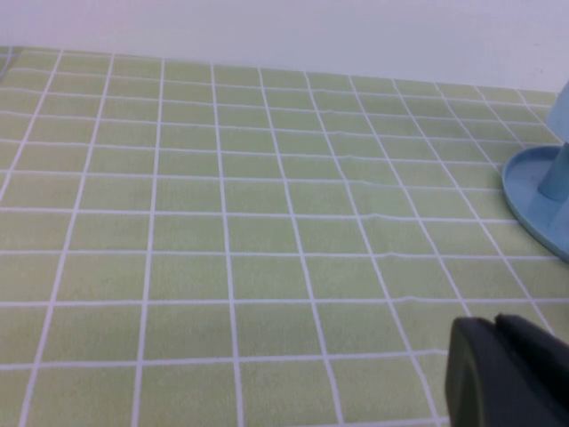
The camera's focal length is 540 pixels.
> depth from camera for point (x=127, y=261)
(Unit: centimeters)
34
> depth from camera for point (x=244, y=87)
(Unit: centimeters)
56
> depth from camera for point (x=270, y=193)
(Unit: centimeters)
42
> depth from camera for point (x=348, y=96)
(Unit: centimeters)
58
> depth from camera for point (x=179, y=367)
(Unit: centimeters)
29
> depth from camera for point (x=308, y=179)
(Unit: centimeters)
44
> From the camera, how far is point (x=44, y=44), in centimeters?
58
